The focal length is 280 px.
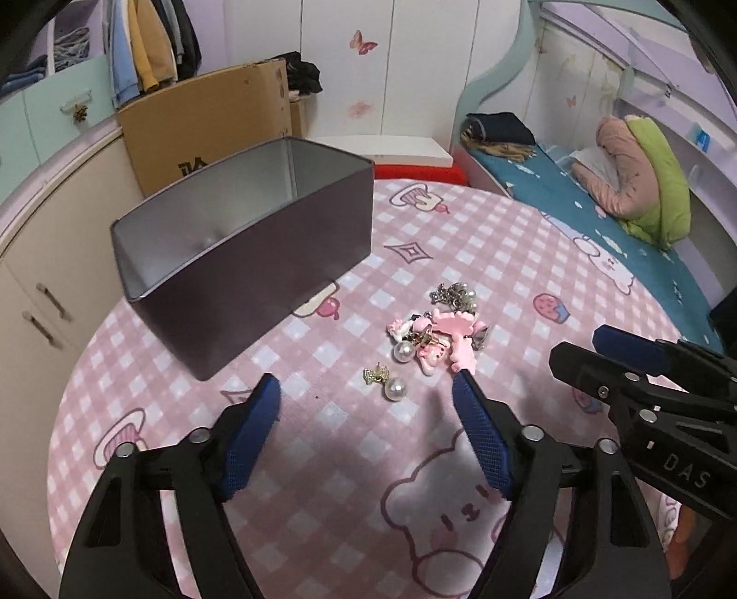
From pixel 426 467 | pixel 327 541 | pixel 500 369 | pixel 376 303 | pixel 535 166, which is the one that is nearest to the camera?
pixel 327 541

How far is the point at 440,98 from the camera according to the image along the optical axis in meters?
1.093

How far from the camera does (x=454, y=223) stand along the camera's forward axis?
0.225m

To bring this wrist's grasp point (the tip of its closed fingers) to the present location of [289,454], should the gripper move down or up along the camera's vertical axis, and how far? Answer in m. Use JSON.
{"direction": "down", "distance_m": 0.032}

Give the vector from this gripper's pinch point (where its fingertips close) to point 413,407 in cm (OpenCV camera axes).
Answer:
(2.5, 1.4, 0.1)

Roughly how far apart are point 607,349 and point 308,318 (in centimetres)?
18.5

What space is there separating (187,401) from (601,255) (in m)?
0.371

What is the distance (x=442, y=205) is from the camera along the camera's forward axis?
24.2 cm

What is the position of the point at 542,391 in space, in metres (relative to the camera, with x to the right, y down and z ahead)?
(0.102, 0.048, 0.134)

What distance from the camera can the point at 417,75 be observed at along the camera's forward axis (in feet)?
3.277

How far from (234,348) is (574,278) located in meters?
0.256

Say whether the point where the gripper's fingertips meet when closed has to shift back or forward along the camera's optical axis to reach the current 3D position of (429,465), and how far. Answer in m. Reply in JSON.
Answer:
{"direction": "back", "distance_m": 0.018}

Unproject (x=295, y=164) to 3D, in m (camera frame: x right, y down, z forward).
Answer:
(-0.053, -0.111, 0.197)

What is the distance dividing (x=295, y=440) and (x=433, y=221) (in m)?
0.191

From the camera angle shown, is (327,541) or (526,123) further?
(526,123)

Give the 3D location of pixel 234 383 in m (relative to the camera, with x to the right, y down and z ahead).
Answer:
(-0.067, 0.040, 0.135)

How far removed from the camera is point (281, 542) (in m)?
0.088

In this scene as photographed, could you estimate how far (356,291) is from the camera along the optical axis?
6.89 inches

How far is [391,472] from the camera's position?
11.1 cm

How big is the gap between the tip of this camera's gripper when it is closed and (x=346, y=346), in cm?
2.7

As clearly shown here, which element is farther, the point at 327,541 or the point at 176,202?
the point at 176,202

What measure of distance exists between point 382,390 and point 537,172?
1364 mm

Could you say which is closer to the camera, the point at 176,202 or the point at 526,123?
the point at 176,202

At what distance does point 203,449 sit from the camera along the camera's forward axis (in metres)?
0.064

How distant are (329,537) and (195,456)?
0.235 ft

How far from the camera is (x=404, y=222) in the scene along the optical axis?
0.222 metres

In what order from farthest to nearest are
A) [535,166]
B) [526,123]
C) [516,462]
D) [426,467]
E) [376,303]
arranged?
[526,123] → [535,166] → [376,303] → [426,467] → [516,462]
